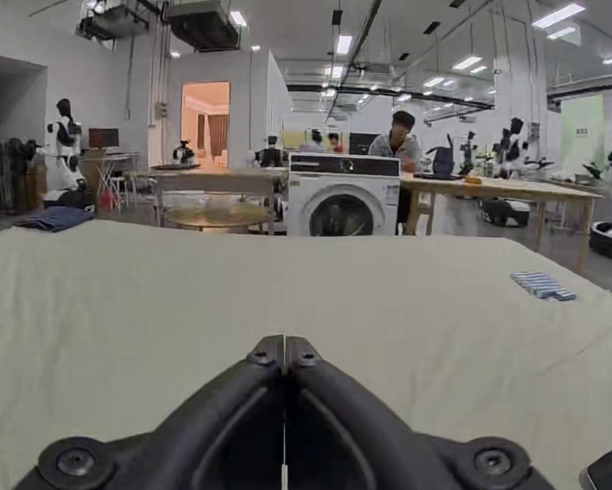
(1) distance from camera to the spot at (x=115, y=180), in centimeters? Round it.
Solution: Roughly 378 cm.
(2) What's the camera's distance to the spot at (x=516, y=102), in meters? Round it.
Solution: Roughly 4.94 m.
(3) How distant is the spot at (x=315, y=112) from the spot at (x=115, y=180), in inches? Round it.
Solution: Roughly 227 in.
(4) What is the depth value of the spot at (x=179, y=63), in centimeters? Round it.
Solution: Roughly 541 cm.
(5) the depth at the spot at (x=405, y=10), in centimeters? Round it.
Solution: Roughly 652 cm.
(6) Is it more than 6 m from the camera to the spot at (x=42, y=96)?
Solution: No.
